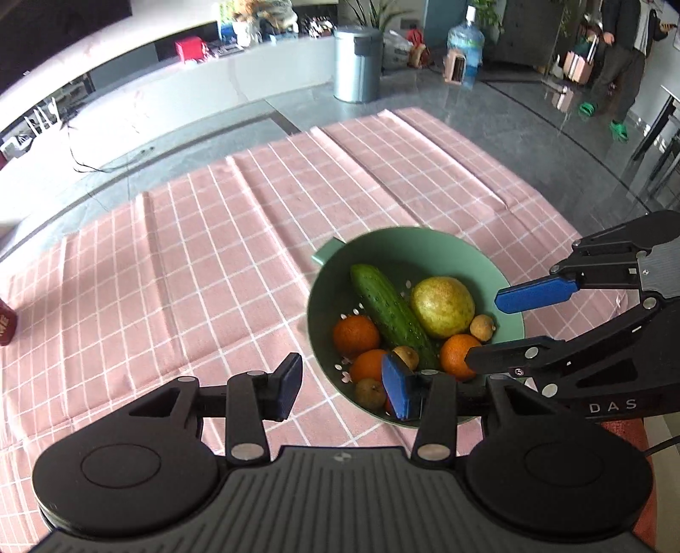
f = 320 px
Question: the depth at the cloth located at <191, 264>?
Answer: ~0.385 meters

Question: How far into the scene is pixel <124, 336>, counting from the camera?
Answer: ~0.324 meters

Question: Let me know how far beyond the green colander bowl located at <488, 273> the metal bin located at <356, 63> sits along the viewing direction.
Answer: ~0.987 meters

